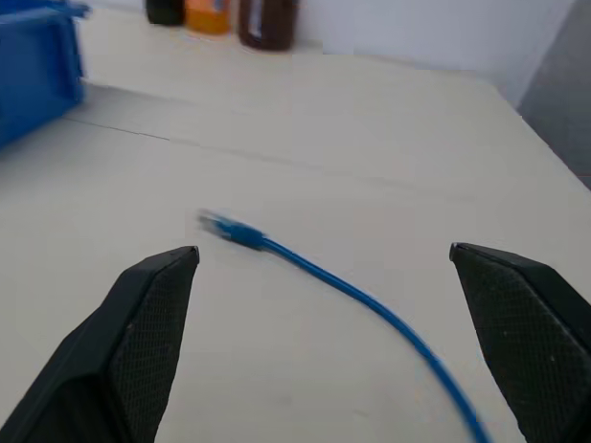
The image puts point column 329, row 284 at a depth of 8.3 inches.
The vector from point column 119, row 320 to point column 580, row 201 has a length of 15.6 inches.
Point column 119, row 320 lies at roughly 2.5 inches from the camera.
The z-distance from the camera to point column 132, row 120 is 13.0 inches.
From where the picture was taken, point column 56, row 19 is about 11.2 inches away.
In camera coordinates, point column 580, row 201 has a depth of 13.3 inches.
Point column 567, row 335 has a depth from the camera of 2.4 inches.
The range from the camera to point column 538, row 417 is 2.7 inches.
